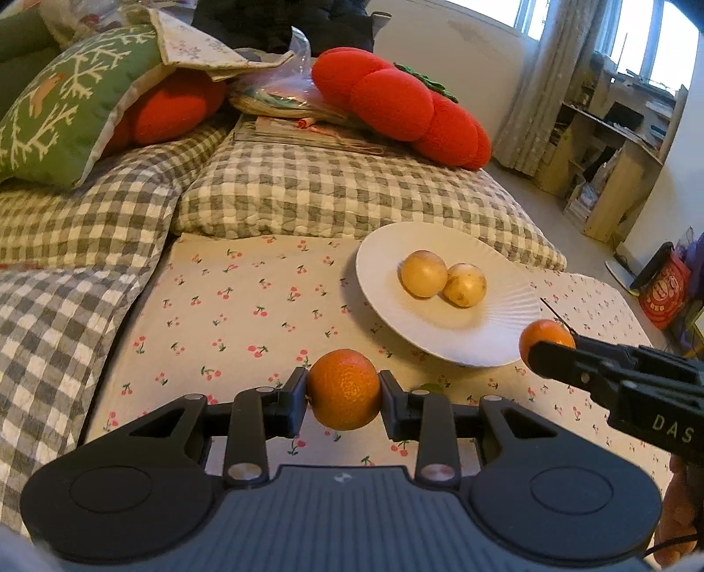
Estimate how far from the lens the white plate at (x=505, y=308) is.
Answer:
341 mm
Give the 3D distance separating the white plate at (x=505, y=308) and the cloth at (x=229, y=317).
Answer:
298 mm
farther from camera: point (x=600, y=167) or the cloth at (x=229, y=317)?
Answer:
point (x=600, y=167)
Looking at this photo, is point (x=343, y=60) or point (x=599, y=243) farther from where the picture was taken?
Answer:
point (x=599, y=243)
